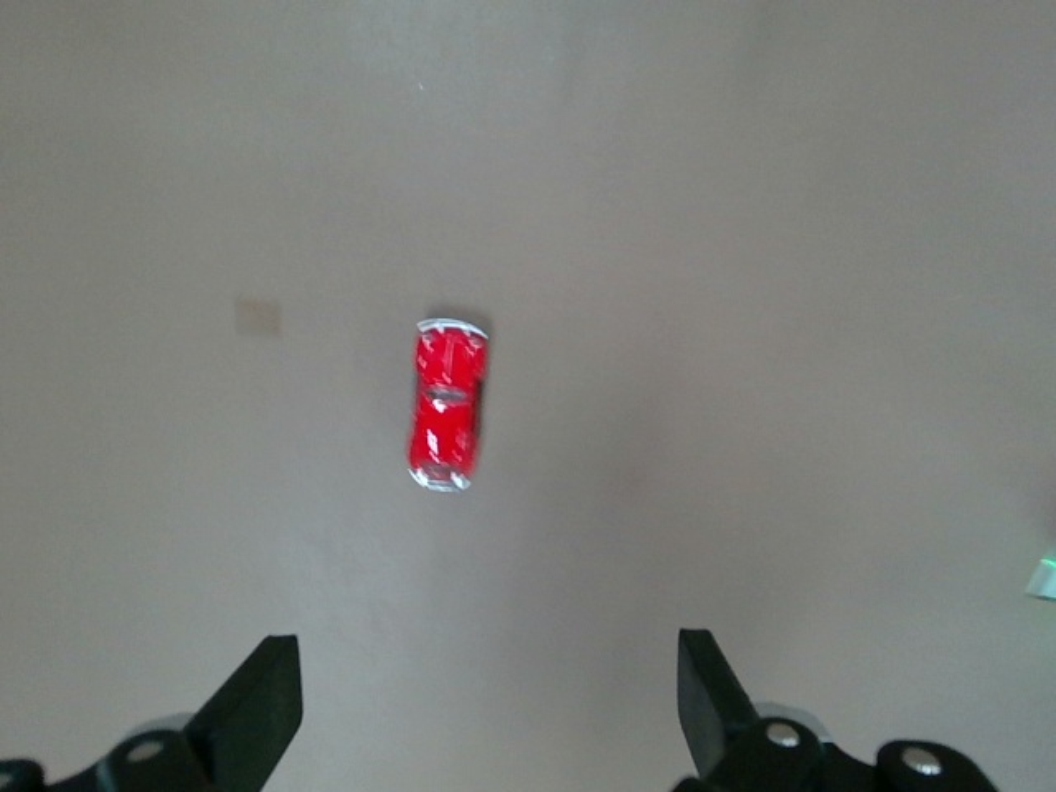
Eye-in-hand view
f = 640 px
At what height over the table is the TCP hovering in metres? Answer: The drop is 0.281 meters.
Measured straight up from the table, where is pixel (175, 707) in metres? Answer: It's 0.000 meters up.
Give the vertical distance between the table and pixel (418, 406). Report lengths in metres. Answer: Its height is 0.015 meters.
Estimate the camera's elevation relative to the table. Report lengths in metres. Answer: It's 0.418 meters up.
